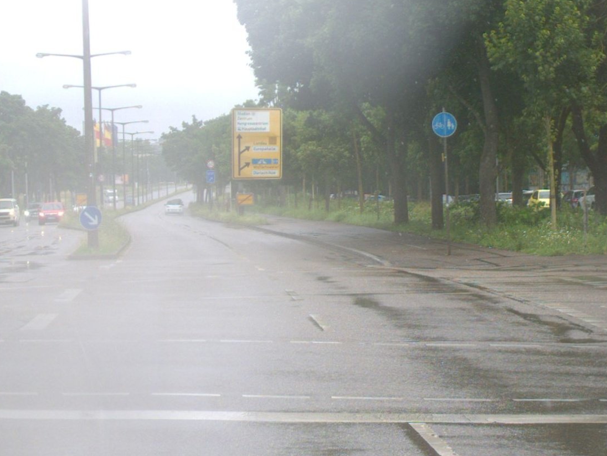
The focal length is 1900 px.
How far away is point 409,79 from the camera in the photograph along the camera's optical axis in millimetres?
55298

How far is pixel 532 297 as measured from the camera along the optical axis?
27.4 metres

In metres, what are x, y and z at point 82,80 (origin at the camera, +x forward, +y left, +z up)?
(47.38, 5.53, 3.68)

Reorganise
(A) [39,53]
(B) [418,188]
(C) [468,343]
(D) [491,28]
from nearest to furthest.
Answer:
(C) [468,343]
(A) [39,53]
(D) [491,28]
(B) [418,188]

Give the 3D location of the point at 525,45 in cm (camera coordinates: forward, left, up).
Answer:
(4634, -539, 439)

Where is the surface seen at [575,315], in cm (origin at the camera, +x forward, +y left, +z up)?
(2391, -341, -108)

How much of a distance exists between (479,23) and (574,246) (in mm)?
11411

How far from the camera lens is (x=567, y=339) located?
70.1ft

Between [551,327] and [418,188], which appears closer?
[551,327]

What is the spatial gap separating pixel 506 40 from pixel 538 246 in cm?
946

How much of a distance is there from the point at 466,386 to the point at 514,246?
33.9 meters

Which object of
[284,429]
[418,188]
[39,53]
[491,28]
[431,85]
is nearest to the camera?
[284,429]

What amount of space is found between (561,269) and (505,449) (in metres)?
27.4

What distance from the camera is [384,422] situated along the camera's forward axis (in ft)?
43.6

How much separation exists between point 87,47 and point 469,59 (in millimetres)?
14745

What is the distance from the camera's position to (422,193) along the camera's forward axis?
75177 mm

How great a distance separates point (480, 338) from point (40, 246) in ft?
89.9

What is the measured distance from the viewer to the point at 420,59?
176ft

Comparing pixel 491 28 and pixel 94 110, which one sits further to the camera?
pixel 491 28

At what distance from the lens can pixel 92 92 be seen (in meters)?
47.1

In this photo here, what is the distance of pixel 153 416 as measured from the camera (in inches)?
528

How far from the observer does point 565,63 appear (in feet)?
151
